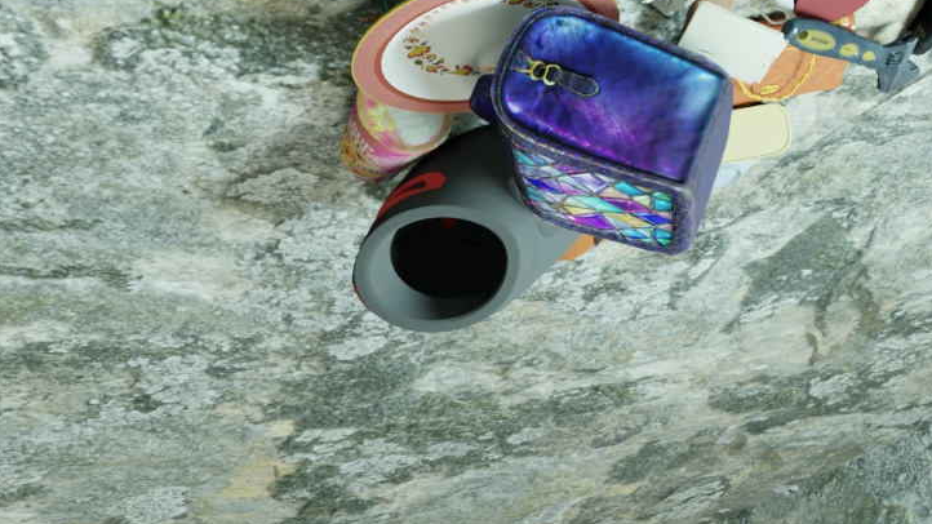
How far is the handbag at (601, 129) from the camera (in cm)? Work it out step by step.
Opposite edges: (476, 83), (717, 171)
Real size across the view ≈ 22.1 cm
Apparent size = sqrt((717 - 476)^2 + (171 - 83)^2) = 257 px
Focal length ≈ 1180 px
Depth = focal length * real size / apparent size = 1180 * 22.1 / 257 = 101.5 cm
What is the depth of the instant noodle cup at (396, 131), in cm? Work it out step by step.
Opposite edges: (351, 110), (448, 134)
Real size across the view ≈ 9.9 cm
Apparent size = sqrt((448 - 351)^2 + (134 - 110)^2) = 100 px
Depth = focal length * real size / apparent size = 1180 * 9.9 / 100 = 116.8 cm
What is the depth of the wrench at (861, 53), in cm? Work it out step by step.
Opposite edges: (790, 44), (918, 68)
Real size across the view ≈ 13.7 cm
Apparent size = sqrt((918 - 790)^2 + (68 - 44)^2) = 130 px
Depth = focal length * real size / apparent size = 1180 * 13.7 / 130 = 124.4 cm
